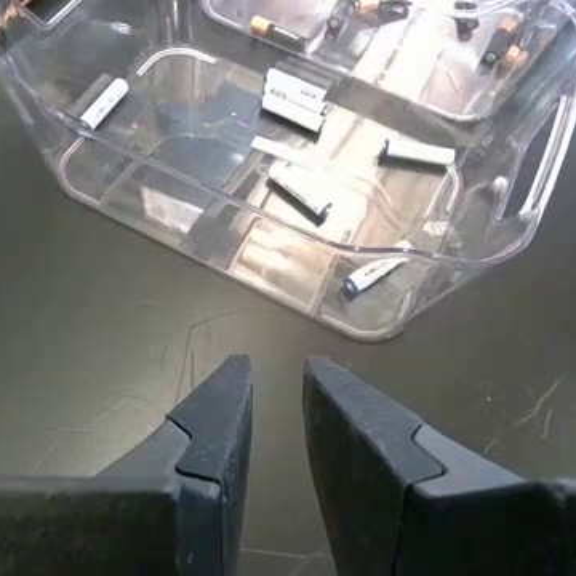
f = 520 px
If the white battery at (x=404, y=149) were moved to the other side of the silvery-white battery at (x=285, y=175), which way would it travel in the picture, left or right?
Left
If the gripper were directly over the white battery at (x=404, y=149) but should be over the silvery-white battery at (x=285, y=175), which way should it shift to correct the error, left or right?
Left
